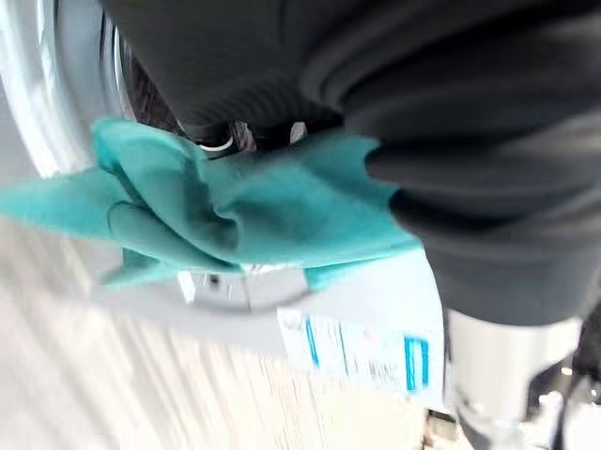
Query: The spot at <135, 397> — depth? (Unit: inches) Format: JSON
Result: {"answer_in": 24.8}
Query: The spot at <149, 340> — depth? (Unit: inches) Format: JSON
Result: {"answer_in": 25.7}
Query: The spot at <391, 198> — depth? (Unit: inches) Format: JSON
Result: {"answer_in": 3.2}
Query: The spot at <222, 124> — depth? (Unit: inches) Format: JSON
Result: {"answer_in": 3.8}
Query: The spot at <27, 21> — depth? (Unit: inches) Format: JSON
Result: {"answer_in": 10.1}
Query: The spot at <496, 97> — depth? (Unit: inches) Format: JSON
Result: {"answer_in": 1.8}
